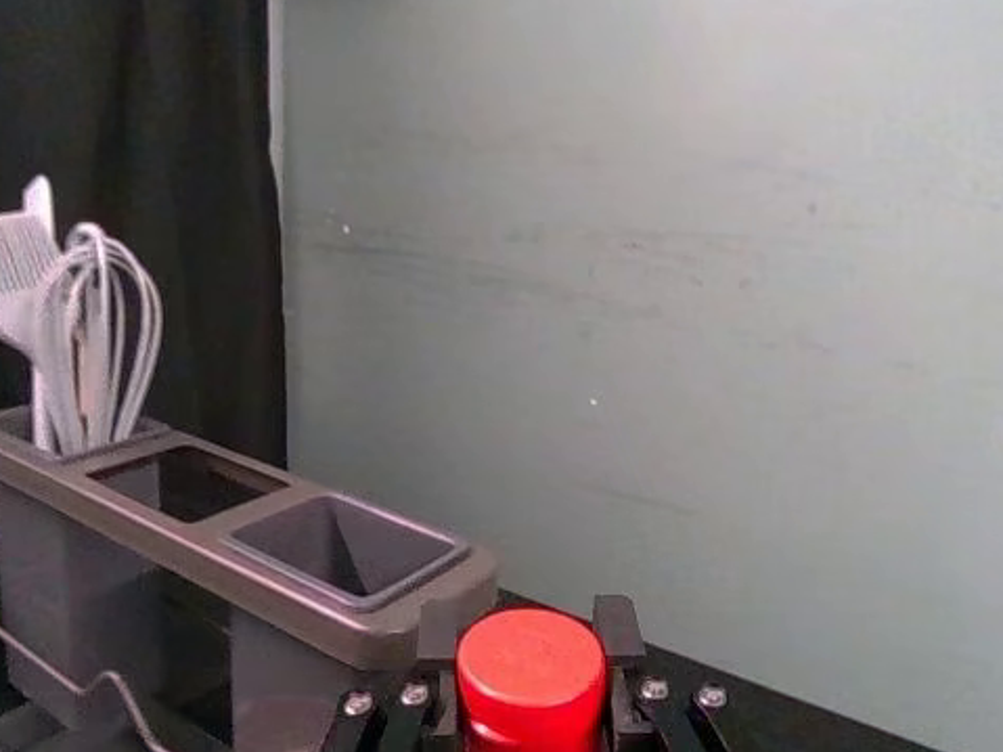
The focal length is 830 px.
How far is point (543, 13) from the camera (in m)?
0.77
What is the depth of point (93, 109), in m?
0.85
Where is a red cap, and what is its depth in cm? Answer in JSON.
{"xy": [530, 677], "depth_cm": 13.4}
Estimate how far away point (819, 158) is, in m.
0.66
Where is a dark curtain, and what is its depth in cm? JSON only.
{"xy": [34, 91], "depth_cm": 81.1}
